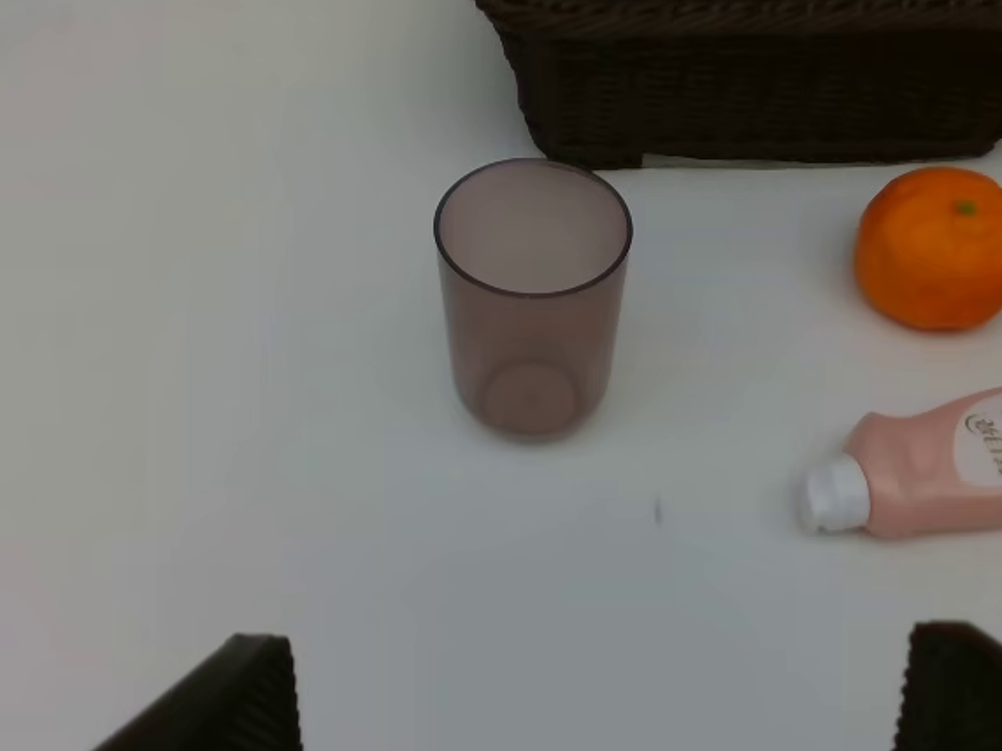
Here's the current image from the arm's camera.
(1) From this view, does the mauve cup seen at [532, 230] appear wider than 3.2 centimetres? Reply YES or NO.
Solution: YES
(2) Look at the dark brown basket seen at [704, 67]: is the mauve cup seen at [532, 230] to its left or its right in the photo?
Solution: Left
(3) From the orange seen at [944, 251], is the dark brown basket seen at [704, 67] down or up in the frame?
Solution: Up
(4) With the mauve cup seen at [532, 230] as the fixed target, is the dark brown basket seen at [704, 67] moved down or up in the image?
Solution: Down
